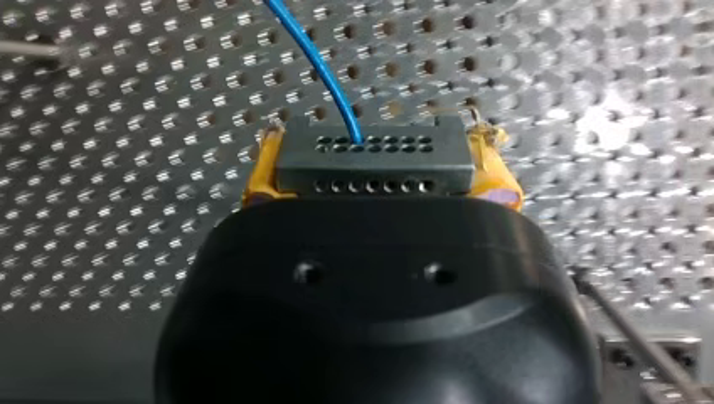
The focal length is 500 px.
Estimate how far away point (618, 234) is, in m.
0.27
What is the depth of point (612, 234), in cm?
26.8
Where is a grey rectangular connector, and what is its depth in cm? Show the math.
Location: (413, 159)
Edge pixels: (278, 155), (470, 155)
Span in the image = 470 - 278 = 192 px
True span ≈ 4.7 cm
Distance from the camera = focal length * true span / span in the image = 500 * 4.7 / 192 = 12.2 cm
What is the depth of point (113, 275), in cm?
30.7
